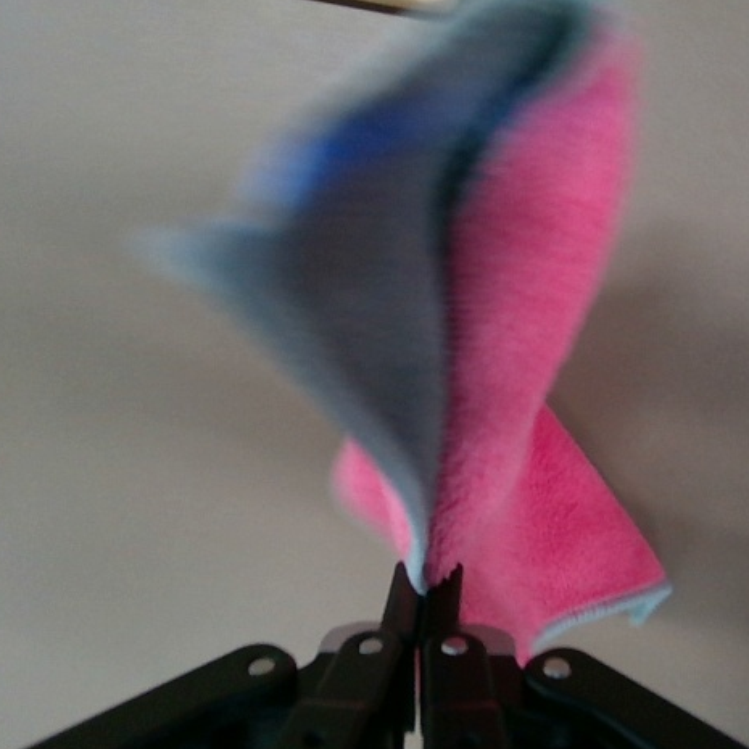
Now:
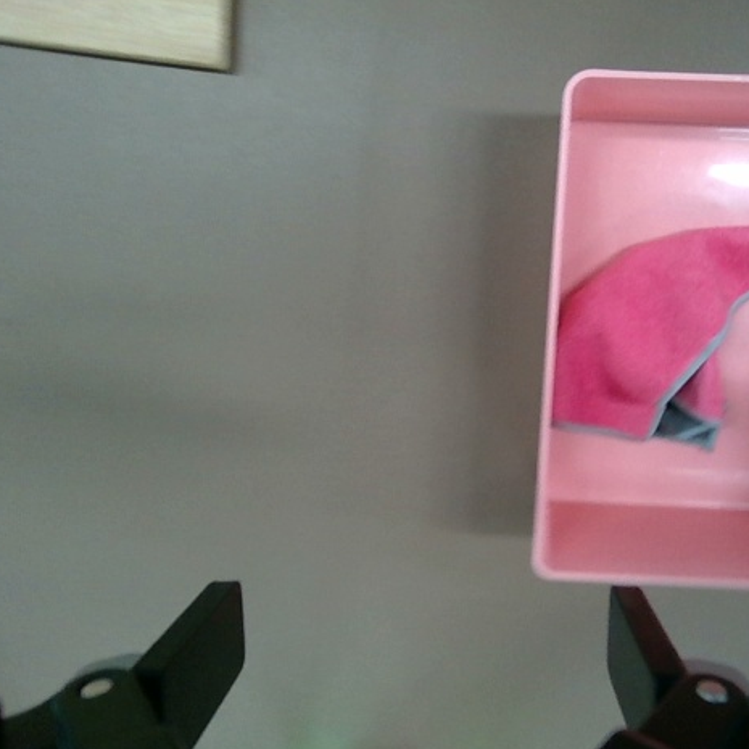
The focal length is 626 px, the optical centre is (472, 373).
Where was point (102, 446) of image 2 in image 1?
[169, 610]
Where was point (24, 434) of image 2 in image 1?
[63, 568]
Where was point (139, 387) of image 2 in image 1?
[231, 539]
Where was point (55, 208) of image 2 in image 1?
[128, 240]
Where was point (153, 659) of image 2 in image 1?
on the gripper
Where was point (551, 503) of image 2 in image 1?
out of view
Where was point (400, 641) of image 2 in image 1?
out of view
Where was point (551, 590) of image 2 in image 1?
out of view
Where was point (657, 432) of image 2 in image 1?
out of view
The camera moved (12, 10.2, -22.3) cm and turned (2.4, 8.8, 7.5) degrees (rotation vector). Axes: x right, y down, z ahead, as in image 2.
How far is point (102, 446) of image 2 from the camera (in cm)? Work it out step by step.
In image 1: (169, 610)
Lens distortion: small
With the camera's turn undone = (169, 610) rotated by (-2.4, -8.8, -7.5) degrees = (73, 712)
Shift in y = 712 - 446 = 266 px
Pixels from centre = 712 - 373 = 339 px
Depth = (focal length * move down - pixels from centre * move ahead) / shift = (626 * 10.2 - 339 * (-22.3)) / 266 = (6385.2 - (-7559.7)) / 266 = 13944.9 / 266 = 52.4 cm
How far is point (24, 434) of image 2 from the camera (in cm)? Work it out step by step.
In image 1: (63, 568)
Lens distortion: small
With the camera's turn undone = (63, 568) rotated by (-2.4, -8.8, -7.5) degrees = (-63, 690)
Shift in y = 690 - 434 = 256 px
Pixels from centre = 690 - 373 = 317 px
Depth = (focal length * move down - pixels from centre * move ahead) / shift = (626 * 10.2 - 317 * (-22.3)) / 256 = (6385.2 - (-7069.1)) / 256 = 13454.3 / 256 = 52.6 cm
